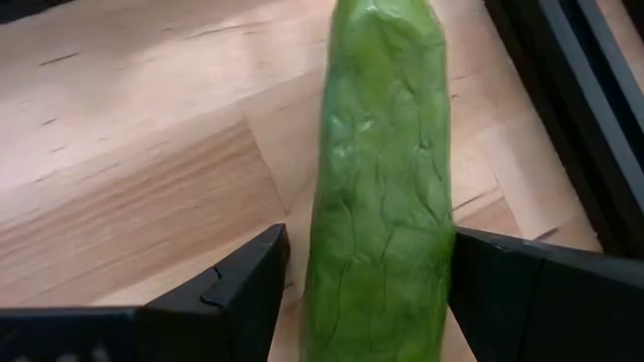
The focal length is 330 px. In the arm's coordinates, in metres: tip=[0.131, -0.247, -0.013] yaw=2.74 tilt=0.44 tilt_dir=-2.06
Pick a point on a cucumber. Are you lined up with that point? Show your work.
Cucumber: pixel (377, 181)
Going straight down, the gripper lands at: (359, 236)
Gap right in the image ≈ 0.000 m
Gap up in the image ≈ 0.016 m
Image right, in the arm's axes = (cos(yaw), sin(yaw)) = (cos(2.74), sin(2.74)) = (-0.920, 0.391)
Image up, in the arm's axes = (-sin(yaw), cos(yaw)) = (-0.391, -0.920)
Move = gap right × image right + gap up × image up = 0.000 × (-0.920, 0.391) + 0.016 × (-0.391, -0.920) = (-0.006, -0.015) m
Goal = tip + move = (0.131, -0.247) + (-0.006, -0.015) = (0.125, -0.262) m
Distance to move = √((-0.006)² + (-0.015)²) = 0.016 m
Lined up (within 0.02 m)? 0.016 < 0.02, so yes
